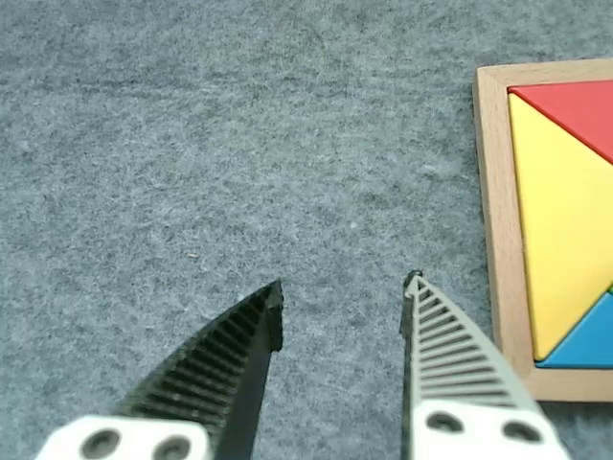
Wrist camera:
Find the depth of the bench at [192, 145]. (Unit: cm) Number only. 19.3
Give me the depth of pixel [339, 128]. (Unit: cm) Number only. 18.4
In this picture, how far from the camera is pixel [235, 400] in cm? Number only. 8.6
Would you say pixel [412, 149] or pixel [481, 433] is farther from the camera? pixel [412, 149]
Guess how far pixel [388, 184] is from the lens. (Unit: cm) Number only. 17.5
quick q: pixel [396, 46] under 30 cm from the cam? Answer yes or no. yes
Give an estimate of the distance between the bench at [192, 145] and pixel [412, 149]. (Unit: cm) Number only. 9.6
